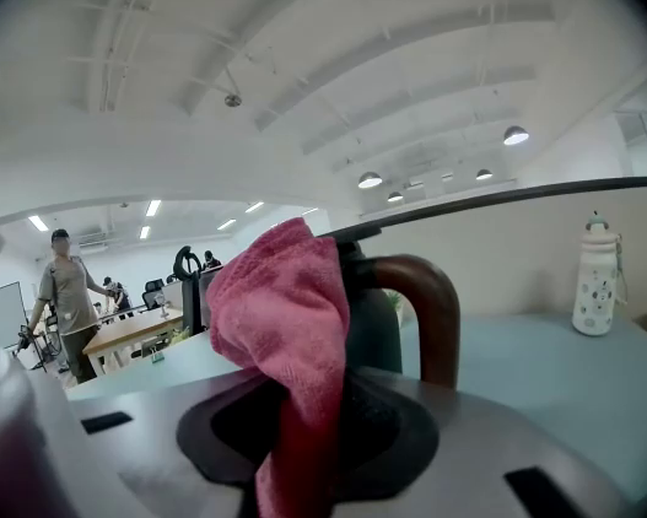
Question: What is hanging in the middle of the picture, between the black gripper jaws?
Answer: A pink cloth

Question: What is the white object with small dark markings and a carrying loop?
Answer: A water bottle

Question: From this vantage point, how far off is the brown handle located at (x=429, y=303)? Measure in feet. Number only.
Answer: 0.3

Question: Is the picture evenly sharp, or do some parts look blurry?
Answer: Some parts look blurry, such as the lower left corner.

